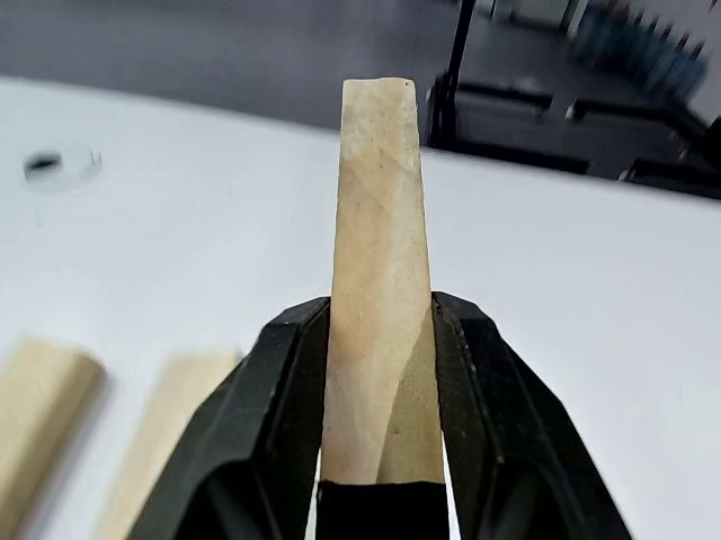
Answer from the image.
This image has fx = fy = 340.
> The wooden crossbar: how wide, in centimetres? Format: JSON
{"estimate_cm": 2.8}
